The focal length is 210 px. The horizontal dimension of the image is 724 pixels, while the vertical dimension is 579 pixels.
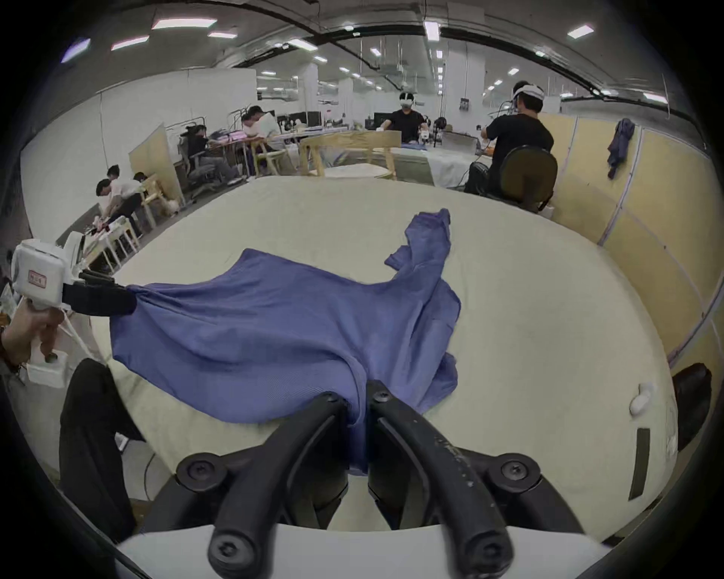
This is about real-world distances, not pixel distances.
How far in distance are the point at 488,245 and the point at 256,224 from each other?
2.202 feet

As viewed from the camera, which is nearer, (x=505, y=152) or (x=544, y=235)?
(x=544, y=235)

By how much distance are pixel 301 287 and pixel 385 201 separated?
477 millimetres

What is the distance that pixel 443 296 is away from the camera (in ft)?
1.16

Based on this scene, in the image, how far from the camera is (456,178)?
1.59 m

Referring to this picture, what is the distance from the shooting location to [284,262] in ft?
1.43

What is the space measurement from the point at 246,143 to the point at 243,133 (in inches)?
13.63

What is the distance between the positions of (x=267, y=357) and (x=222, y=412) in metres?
0.09

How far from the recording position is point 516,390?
0.23 metres

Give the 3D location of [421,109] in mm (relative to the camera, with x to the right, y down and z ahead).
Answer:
(1628, -5023, 4400)

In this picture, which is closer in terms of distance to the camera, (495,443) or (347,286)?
(495,443)

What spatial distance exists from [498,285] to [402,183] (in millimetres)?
700

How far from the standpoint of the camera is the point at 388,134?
908 millimetres

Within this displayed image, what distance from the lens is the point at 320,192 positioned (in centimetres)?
77.8

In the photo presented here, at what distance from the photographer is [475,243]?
1.641 feet

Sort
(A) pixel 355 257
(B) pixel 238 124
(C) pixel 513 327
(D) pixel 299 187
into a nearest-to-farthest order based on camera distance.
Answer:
(C) pixel 513 327 < (A) pixel 355 257 < (D) pixel 299 187 < (B) pixel 238 124

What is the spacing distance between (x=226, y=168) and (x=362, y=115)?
5946 millimetres

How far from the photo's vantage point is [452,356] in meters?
0.27

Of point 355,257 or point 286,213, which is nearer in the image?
point 355,257

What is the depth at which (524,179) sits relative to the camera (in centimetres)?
94.1

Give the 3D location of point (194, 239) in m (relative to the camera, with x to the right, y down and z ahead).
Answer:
(-0.551, -0.167, 0.549)

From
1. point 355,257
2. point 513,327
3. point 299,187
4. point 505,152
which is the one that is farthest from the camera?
point 505,152

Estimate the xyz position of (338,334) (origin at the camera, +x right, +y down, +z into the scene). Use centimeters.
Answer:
(-3.4, 6.4, 30.2)
